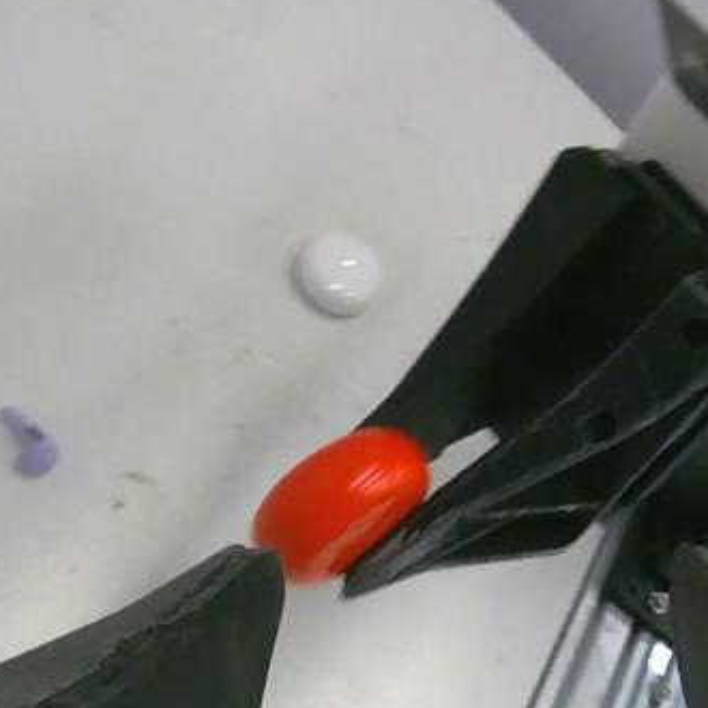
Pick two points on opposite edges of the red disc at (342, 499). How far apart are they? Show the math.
True size ~ 2.7 cm
Endpoints: (306, 459), (378, 539)
Size in the image = sqrt((378 - 306)**2 + (539 - 459)**2) = 108 px
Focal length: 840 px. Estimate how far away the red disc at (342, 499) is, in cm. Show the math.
Depth = focal length * true size / size in the image = 840 * 2.7 / 108 = 21.0 cm
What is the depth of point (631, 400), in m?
0.209
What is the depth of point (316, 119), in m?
0.518
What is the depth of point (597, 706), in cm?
49.0
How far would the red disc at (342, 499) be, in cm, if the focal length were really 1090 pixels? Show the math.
Depth = focal length * true size / size in the image = 1090 * 2.7 / 108 = 27.2 cm
